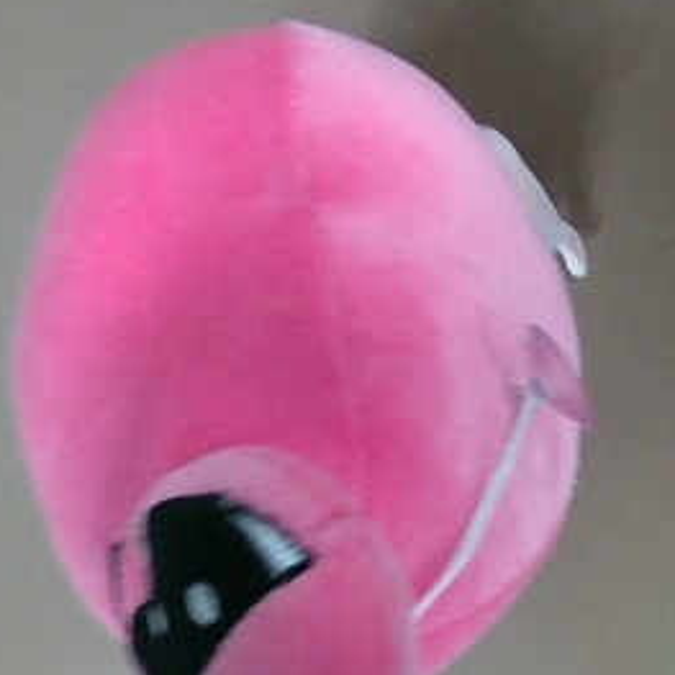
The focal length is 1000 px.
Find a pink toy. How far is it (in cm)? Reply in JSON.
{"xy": [299, 334], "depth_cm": 26.3}
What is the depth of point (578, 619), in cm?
81.1
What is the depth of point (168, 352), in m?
0.272
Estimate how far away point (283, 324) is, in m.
0.265
